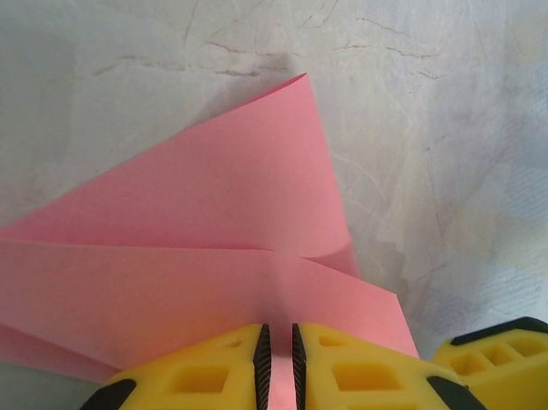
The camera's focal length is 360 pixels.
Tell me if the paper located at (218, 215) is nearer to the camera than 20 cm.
yep

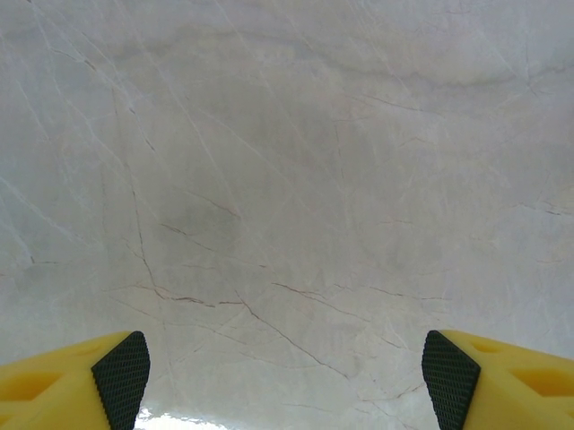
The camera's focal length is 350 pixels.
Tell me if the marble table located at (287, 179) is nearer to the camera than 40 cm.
yep

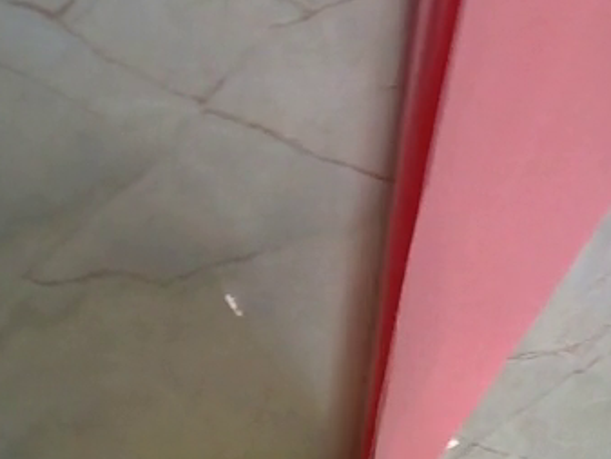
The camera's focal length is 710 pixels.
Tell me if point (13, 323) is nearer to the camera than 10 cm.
yep

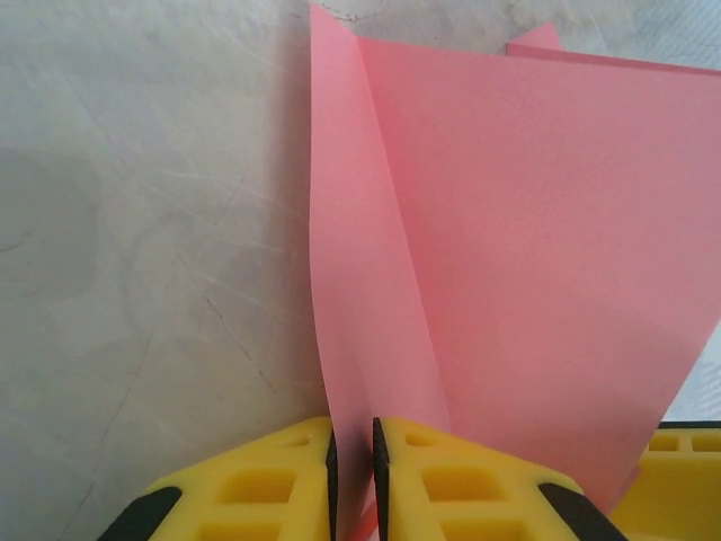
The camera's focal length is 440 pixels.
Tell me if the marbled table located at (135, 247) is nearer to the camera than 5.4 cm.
nope

